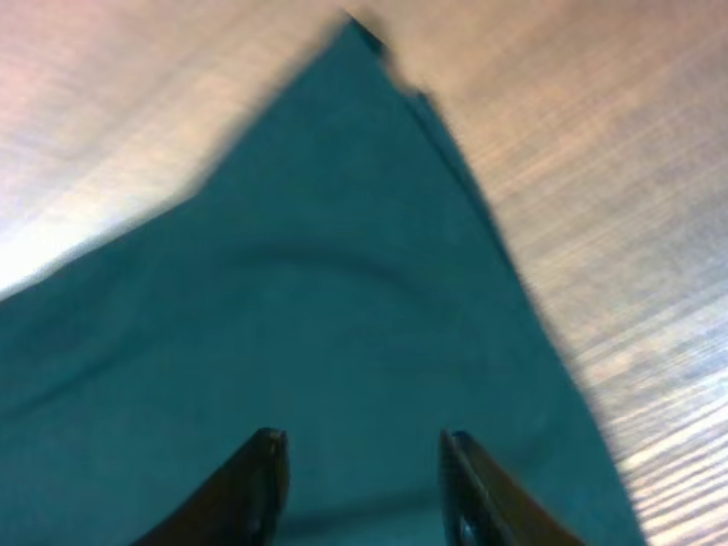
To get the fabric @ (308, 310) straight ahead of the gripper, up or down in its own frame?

The gripper should go down.

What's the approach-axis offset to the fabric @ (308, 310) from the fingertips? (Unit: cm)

13.6 centimetres forward.

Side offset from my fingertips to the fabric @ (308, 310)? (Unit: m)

Maybe 0.027 metres left.

